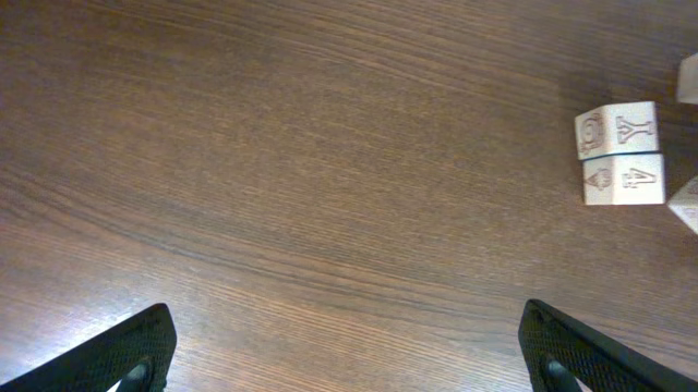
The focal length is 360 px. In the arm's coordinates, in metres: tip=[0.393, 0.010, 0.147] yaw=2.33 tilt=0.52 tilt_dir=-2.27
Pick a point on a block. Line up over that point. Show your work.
Block: at (624, 178)
Going straight down, the gripper lands at: (361, 258)
Gap right in the image ≈ 0.161 m
Gap up in the image ≈ 0.054 m
Image right, in the arm's axes = (cos(yaw), sin(yaw)) = (cos(2.33), sin(2.33)) = (-0.688, 0.725)
Image up, in the arm's axes = (-sin(yaw), cos(yaw)) = (-0.725, -0.688)
Move = gap right × image right + gap up × image up = 0.161 × (-0.688, 0.725) + 0.054 × (-0.725, -0.688) = (-0.150, 0.080) m
New position = tip + move = (0.393, 0.010) + (-0.150, 0.080) = (0.243, 0.090) m
Length of the move = √((-0.150)² + 0.080²) = 0.170 m
Lined up before the move (within 0.02 m)? 0.170 ≥ 0.02, so no
